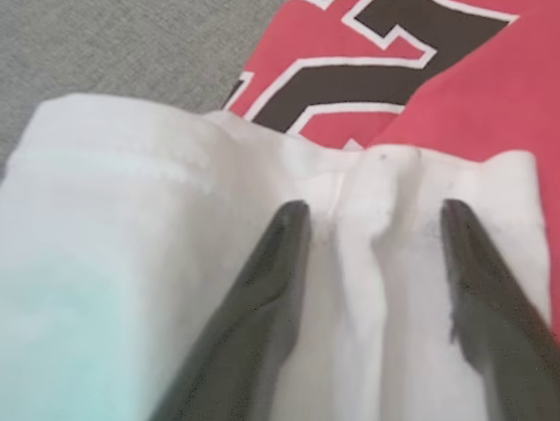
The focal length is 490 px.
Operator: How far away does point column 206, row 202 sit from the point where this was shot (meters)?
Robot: 0.107m
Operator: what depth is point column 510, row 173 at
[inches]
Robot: 4.2in
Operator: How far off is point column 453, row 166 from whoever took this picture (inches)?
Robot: 4.4in
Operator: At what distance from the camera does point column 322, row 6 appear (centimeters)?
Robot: 13.9cm
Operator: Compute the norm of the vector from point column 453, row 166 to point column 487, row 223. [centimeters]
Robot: 1.6cm
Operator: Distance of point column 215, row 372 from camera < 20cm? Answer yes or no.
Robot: yes
